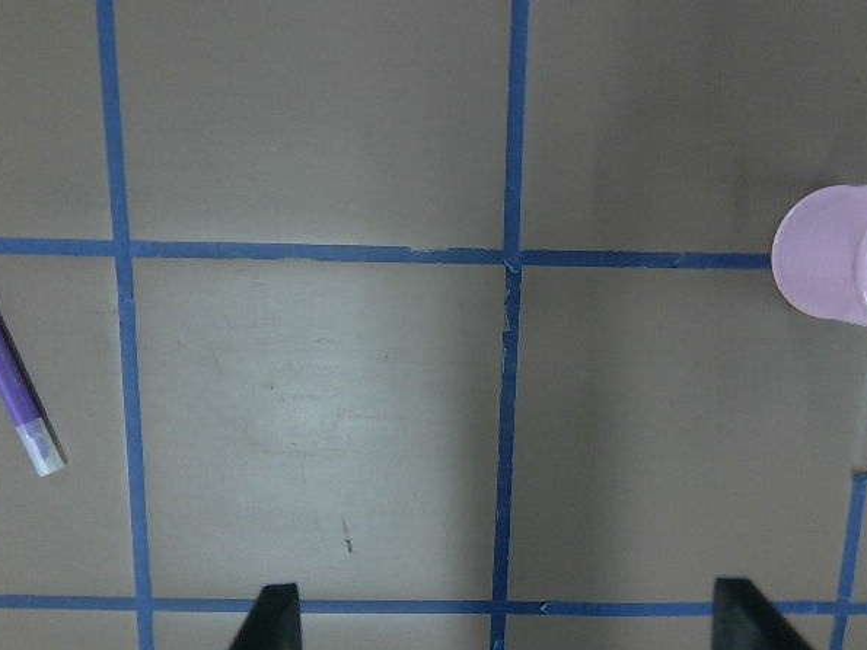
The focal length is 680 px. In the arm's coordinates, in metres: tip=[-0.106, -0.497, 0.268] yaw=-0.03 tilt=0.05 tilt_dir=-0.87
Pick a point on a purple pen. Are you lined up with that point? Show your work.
Purple pen: at (6, 375)
Where the gripper would land: (459, 378)
Gap right in the image ≈ -0.282 m
Gap up in the image ≈ 0.013 m
Image right, in the arm's axes = (cos(yaw), sin(yaw)) = (cos(-0.03), sin(-0.03)) = (1.000, -0.030)
Image up, in the arm's axes = (-sin(yaw), cos(yaw)) = (0.030, 1.000)
Move = gap right · image right + gap up · image up = -0.282 · (1.000, -0.030) + 0.013 · (0.030, 1.000) = (-0.282, 0.021) m
New position = tip + move = (-0.106, -0.497) + (-0.282, 0.021) = (-0.388, -0.476) m
Length of the move = √((-0.282)² + 0.021²) = 0.283 m
Lined up (within 0.02 m)? 0.283 ≥ 0.02, so no
